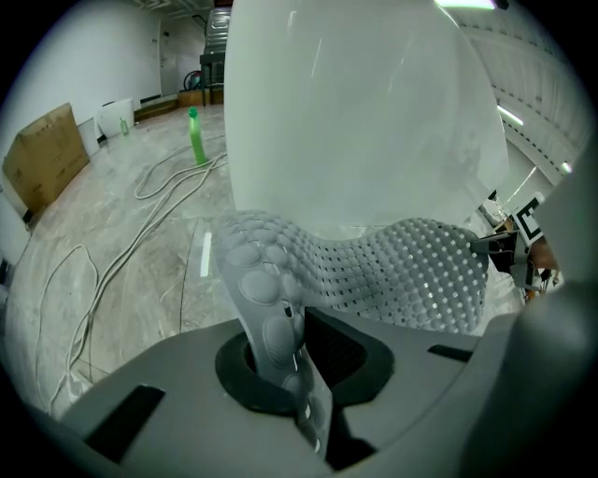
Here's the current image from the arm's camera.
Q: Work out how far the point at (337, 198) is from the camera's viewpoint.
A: It's 12.7 inches away.
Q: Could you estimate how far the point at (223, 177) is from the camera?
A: 17.8 inches.
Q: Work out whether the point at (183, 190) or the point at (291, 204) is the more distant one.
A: I think the point at (183, 190).
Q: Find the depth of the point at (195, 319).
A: Close to 8.1 inches.
